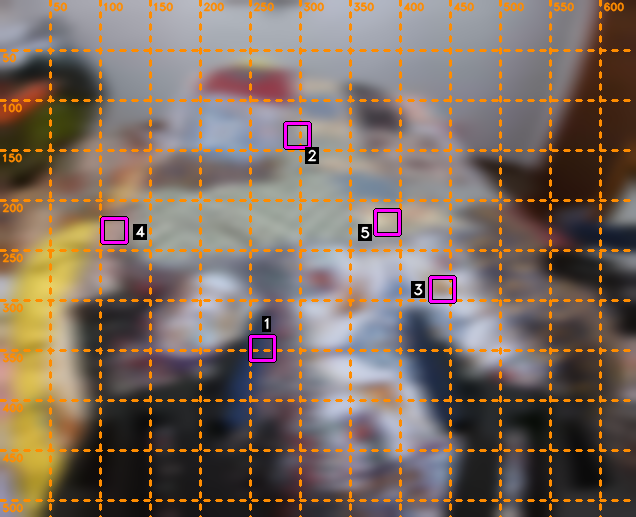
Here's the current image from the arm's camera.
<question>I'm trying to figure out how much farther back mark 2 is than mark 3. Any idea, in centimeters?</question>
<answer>30.7</answer>
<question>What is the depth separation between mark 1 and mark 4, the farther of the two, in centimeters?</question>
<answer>19.3</answer>
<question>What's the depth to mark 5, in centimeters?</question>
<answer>31.8</answer>
